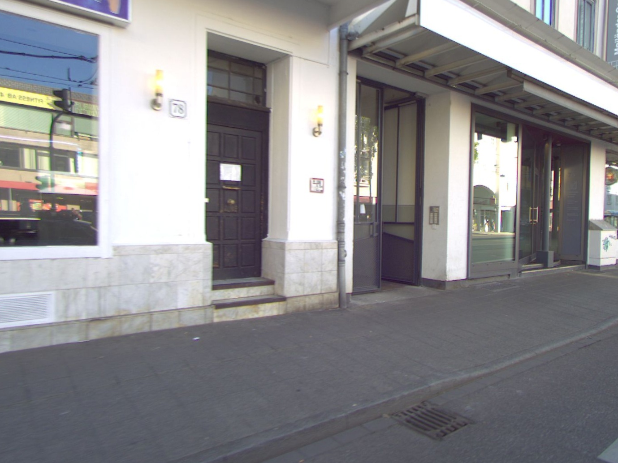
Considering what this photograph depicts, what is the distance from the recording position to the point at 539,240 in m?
12.4

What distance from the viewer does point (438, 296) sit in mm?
7445

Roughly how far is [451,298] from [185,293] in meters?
4.44

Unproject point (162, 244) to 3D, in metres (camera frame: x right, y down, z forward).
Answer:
(-1.62, 0.14, 5.03)

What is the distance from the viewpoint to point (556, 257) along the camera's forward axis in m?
12.1

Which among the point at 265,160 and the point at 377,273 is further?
the point at 377,273

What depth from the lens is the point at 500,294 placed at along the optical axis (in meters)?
7.80

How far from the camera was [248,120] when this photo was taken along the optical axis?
6.22 metres

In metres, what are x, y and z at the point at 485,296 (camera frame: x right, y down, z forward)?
(3.04, 1.08, 7.57)

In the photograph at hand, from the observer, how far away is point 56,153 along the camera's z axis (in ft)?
14.6

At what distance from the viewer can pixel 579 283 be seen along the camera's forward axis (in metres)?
9.08

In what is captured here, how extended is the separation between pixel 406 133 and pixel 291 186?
3866 millimetres

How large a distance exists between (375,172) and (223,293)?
4.98 m

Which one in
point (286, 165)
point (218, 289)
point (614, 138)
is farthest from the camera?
point (614, 138)

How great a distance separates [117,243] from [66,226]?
50 cm

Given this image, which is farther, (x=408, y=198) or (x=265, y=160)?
(x=408, y=198)

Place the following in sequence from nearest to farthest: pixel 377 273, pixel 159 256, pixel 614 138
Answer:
1. pixel 159 256
2. pixel 377 273
3. pixel 614 138

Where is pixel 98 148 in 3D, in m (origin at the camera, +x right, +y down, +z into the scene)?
(-2.14, -0.82, 4.64)

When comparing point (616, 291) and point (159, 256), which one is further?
point (616, 291)

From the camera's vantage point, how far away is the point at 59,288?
4437 mm

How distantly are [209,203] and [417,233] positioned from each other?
14.4 ft

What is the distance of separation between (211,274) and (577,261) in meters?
10.7

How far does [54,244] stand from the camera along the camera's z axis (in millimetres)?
4456
